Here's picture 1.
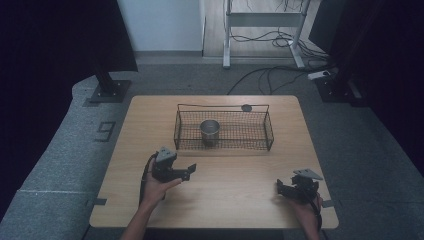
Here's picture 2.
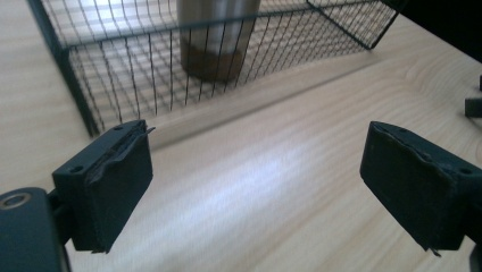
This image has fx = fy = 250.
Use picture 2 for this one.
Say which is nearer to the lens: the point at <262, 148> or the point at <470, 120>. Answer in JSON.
{"value": "point at <262, 148>"}

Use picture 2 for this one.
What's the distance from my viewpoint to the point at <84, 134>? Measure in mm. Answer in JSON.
{"value_mm": 188}

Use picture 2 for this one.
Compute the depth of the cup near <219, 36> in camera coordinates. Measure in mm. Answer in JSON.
{"value_mm": 207}

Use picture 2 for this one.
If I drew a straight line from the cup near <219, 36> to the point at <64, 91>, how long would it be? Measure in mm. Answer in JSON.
{"value_mm": 140}

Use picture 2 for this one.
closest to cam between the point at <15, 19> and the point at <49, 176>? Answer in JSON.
{"value": "point at <49, 176>"}

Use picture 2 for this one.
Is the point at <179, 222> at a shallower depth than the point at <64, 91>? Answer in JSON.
{"value": true}

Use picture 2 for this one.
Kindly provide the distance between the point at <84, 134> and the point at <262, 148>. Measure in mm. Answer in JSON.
{"value_mm": 140}

